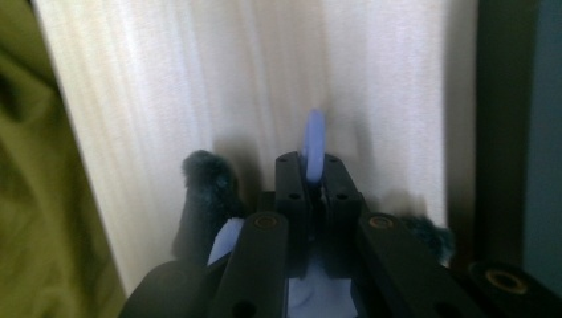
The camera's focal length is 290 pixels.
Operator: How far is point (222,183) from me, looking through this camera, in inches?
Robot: ~3.6 inches
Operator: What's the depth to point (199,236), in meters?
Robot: ~0.094 meters
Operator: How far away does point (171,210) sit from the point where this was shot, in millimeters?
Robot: ~125 millimeters
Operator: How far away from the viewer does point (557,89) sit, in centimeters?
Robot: ~8.7 centimeters
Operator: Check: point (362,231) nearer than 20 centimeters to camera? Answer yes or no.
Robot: yes
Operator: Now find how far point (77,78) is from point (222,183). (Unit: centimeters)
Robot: ~7.8 centimeters
